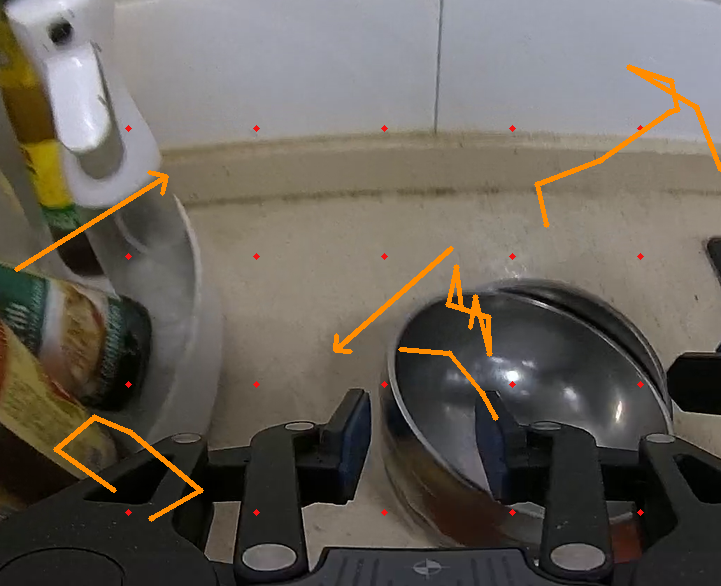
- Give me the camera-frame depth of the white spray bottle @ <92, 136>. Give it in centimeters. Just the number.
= 17.0
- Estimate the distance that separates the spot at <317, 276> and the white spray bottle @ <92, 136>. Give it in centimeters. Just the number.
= 18.4
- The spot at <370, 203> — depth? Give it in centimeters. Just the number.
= 37.3
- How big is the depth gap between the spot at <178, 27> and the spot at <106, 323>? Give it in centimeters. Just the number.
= 6.4
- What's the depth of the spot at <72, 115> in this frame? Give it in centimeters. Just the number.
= 16.7
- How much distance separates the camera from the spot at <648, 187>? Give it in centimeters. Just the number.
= 36.3
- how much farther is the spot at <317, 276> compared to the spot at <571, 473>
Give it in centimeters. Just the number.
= 25.2
